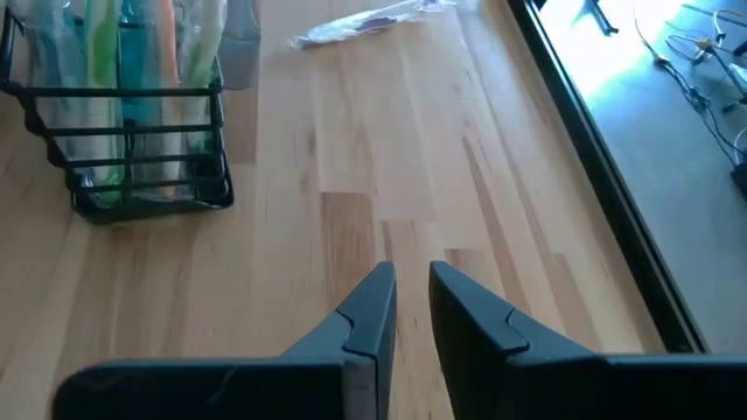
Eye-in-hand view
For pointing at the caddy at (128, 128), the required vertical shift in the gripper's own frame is up.
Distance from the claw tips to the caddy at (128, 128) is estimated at 6.0 in.
